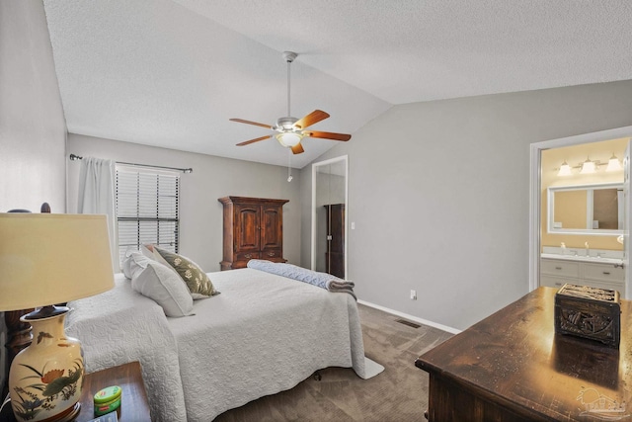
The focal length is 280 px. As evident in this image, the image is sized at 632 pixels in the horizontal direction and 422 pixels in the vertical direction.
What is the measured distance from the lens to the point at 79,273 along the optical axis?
712 mm

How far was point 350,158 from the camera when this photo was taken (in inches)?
177

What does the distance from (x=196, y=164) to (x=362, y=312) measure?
10.9 feet

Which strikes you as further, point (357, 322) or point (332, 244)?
point (332, 244)

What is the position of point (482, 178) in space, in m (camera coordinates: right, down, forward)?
(1.82, -0.36, 3.06)

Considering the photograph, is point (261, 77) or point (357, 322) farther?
point (261, 77)

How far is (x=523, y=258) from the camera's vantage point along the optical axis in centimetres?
277

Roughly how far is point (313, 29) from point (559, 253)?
4.41 m

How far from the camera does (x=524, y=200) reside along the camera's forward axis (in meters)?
2.77

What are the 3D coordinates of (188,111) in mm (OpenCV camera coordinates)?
(-1500, -1170, 3287)

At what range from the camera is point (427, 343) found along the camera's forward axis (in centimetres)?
295

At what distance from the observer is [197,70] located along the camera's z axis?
2688 millimetres

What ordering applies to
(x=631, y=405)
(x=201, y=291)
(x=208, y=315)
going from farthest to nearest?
(x=201, y=291) > (x=208, y=315) > (x=631, y=405)

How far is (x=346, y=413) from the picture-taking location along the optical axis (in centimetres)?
189

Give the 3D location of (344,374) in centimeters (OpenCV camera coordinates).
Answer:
(24, 136, 234)

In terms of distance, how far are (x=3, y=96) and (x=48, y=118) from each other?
1245mm

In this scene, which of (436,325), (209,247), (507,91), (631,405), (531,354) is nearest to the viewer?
(631,405)

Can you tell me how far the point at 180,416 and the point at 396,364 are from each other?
5.96 ft

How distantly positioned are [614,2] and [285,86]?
252cm

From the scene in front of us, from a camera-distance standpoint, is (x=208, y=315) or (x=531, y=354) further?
(x=208, y=315)

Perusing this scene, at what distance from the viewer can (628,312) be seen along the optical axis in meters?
1.28

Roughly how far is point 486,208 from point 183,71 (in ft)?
11.1

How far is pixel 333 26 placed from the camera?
1957 millimetres
